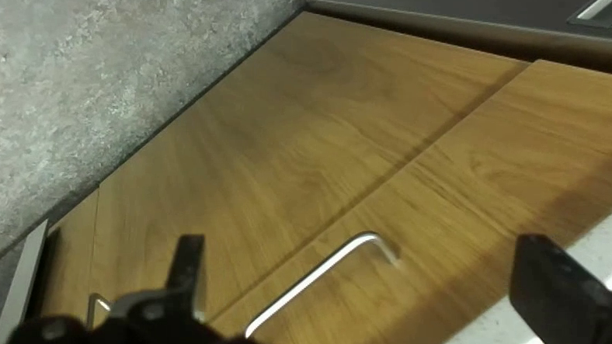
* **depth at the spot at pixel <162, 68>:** 39.9 inches
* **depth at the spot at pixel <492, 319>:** 10.3 inches
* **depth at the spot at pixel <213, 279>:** 19.1 inches
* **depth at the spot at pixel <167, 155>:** 33.2 inches
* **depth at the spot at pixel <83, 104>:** 38.8 inches
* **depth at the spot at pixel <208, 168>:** 27.4 inches
